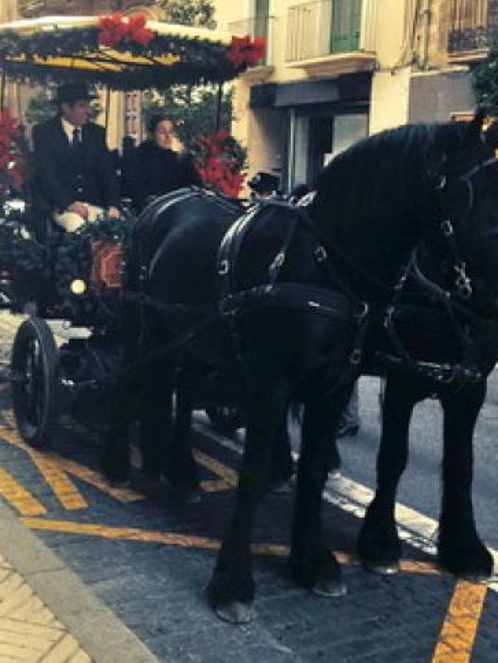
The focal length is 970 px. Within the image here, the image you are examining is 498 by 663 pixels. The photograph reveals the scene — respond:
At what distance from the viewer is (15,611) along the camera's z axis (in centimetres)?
405

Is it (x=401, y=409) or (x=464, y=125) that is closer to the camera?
(x=464, y=125)

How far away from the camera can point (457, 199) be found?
12.2ft

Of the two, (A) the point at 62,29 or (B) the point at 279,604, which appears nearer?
(B) the point at 279,604

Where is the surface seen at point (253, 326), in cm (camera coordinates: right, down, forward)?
(2, -2, 424)

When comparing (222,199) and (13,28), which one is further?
(13,28)

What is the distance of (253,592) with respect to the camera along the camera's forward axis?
419 centimetres

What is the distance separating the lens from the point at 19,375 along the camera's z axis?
6710 millimetres

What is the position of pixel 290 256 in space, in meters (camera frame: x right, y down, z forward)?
(0.18, -0.33, 4.21)

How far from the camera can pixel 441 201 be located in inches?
149

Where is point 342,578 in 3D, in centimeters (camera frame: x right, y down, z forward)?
(43, 115, 453)

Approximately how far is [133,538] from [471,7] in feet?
57.0

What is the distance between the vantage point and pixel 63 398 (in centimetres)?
765

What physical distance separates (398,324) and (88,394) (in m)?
3.08

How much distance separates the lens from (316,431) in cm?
436

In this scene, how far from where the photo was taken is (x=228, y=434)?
7109 mm

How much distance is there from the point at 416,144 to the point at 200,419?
4093 mm

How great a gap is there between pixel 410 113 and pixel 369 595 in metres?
18.2

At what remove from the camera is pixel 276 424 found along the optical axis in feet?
13.6

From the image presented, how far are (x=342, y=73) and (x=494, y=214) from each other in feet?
65.6

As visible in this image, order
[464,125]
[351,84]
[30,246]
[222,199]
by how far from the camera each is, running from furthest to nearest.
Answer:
[351,84]
[30,246]
[222,199]
[464,125]

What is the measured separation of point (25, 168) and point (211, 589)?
4.54m

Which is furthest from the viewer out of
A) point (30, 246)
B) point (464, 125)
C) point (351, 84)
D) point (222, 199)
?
point (351, 84)
